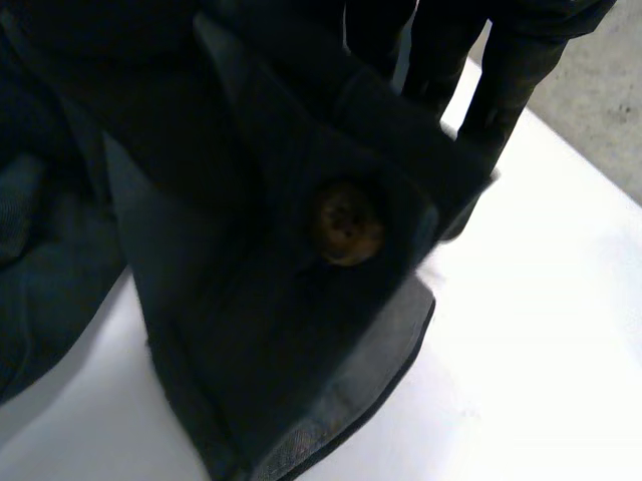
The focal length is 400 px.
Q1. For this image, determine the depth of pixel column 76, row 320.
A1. Approximately 13.3 cm.

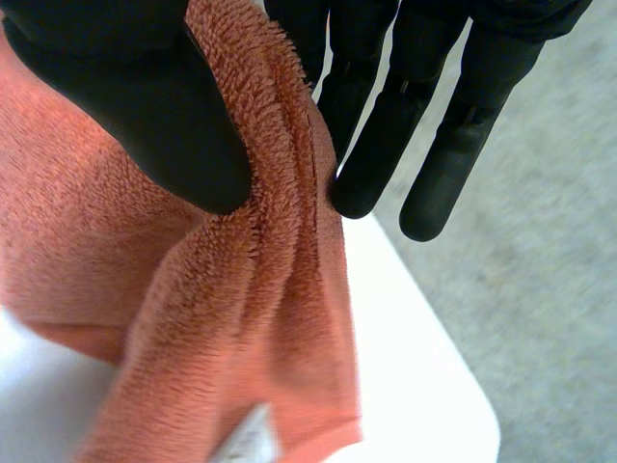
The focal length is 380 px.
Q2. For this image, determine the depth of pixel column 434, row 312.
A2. Approximately 69.0 cm.

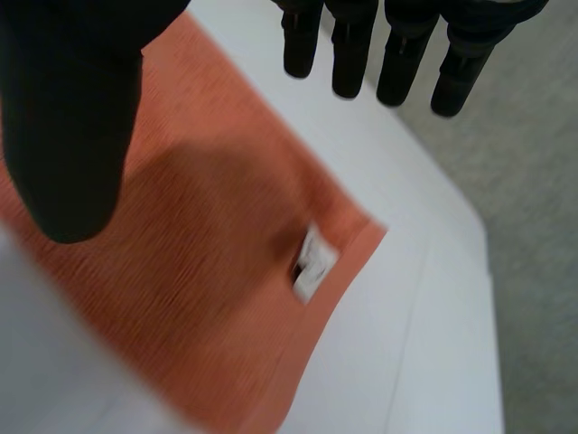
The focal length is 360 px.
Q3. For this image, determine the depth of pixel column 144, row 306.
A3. Approximately 15.9 cm.

